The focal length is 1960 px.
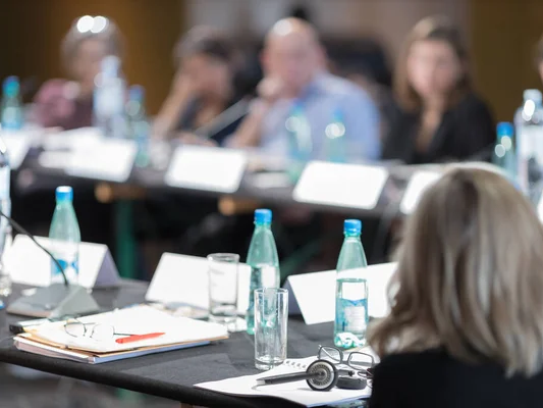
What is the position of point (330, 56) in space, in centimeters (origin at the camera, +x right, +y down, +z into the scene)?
(42, -105, 1393)

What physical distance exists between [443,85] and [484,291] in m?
5.27

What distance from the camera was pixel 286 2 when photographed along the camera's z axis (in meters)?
14.7

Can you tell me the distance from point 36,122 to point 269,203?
321 centimetres

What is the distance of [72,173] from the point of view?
327 inches

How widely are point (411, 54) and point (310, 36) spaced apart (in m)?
1.04

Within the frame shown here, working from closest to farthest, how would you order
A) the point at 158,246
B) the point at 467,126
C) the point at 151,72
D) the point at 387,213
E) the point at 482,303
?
the point at 482,303 < the point at 387,213 < the point at 467,126 < the point at 158,246 < the point at 151,72

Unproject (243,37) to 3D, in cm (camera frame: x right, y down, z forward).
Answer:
(-21, -127, 1492)

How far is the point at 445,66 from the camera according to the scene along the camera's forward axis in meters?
7.62

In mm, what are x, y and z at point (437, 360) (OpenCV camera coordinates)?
(217, 204, 2555)

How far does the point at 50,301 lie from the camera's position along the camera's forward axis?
4099 mm

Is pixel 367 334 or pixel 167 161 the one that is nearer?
pixel 367 334

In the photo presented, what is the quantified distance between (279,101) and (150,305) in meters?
4.74

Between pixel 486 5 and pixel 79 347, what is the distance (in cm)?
930

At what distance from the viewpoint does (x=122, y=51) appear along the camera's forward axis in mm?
10777

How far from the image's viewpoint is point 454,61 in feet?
25.1

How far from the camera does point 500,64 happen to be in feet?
40.6

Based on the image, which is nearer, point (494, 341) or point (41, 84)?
point (494, 341)

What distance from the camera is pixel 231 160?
7.51 metres

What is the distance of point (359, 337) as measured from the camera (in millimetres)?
3662

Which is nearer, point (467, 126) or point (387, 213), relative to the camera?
point (387, 213)

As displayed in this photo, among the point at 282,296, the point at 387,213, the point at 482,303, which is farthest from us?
the point at 387,213

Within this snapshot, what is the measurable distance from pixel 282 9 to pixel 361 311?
1115 cm
